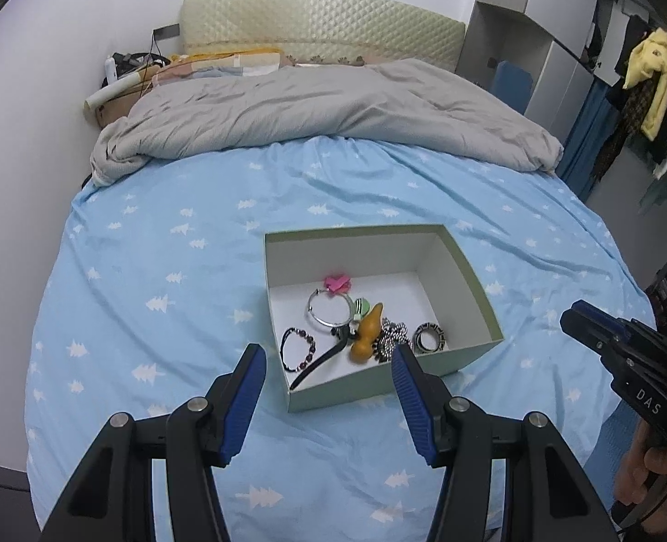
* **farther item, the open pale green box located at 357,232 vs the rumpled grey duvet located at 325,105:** the rumpled grey duvet
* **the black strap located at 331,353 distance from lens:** 28.3 centimeters
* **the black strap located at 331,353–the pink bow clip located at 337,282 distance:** 13.1 centimeters
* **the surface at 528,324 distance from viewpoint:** 41.1 centimeters
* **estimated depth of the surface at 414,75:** 100.2 centimeters
